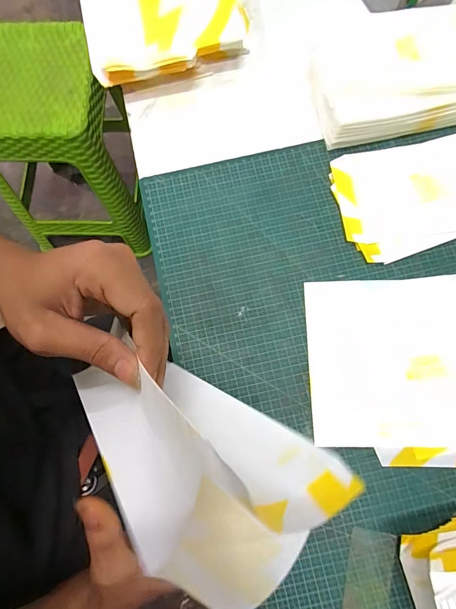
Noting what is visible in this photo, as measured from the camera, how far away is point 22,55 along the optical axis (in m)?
0.78

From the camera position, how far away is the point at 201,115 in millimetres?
493

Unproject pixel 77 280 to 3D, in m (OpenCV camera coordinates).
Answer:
(-0.081, -0.012, 0.183)

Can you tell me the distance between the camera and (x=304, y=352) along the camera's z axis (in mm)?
369

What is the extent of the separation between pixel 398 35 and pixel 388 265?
0.28m

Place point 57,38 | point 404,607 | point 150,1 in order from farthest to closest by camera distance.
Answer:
point 57,38 > point 150,1 > point 404,607

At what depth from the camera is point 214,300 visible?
38.4 cm

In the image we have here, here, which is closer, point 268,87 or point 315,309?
point 315,309

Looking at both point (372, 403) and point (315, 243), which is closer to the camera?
point (372, 403)

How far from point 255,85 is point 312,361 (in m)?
0.38

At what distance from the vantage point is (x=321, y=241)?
0.41m

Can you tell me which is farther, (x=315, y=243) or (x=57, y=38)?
(x=57, y=38)

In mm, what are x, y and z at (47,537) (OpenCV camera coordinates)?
(-207, 268, 364)

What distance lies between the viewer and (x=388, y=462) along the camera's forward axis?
1.107 feet

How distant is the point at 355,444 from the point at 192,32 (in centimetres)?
50.3

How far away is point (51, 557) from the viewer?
0.35 metres

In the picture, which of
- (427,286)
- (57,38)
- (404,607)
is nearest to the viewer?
(404,607)

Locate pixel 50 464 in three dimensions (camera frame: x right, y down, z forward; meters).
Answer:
(-0.218, 0.197, 0.398)

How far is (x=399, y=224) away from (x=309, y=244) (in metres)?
0.10

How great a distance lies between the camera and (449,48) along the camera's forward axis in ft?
1.43

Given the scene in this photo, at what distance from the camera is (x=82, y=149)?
0.74 meters

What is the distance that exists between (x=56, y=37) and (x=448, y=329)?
0.93 meters

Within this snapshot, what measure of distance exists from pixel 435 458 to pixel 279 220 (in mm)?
298
